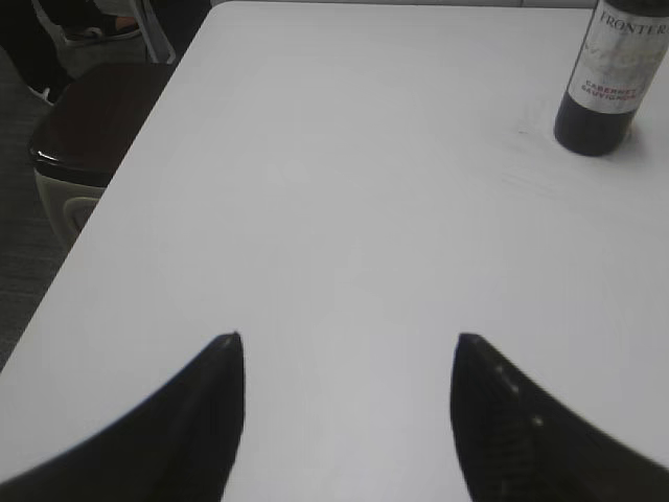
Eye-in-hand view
fingertip approach distance the wine bottle (cm) = 29.6
EE vertical move in image to aim at the wine bottle = up
side offset from the gripper to the wine bottle (cm; use signs: + is right) = 20.2
